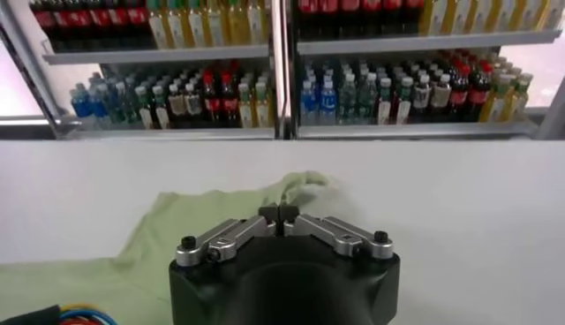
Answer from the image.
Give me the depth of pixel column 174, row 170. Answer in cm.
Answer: It's roughly 33.2 centimetres from the lens.
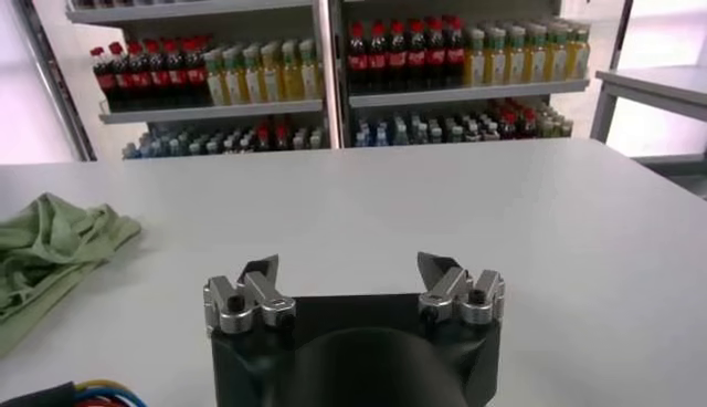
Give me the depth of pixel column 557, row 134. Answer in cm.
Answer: It's roughly 145.2 centimetres from the lens.
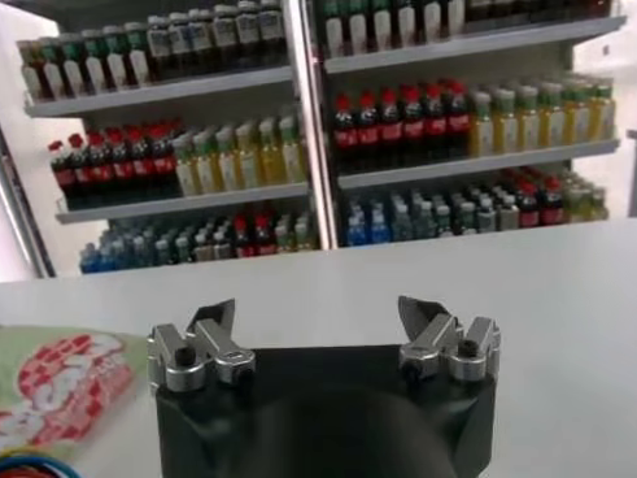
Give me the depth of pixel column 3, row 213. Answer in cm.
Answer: It's roughly 223.6 centimetres from the lens.
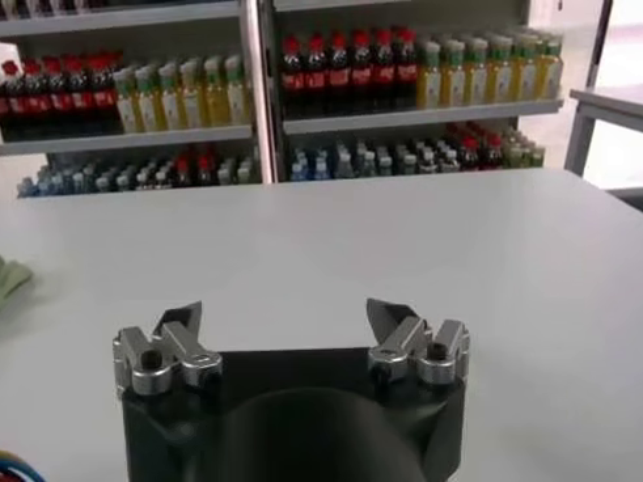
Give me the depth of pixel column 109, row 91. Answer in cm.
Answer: It's roughly 137.2 centimetres from the lens.
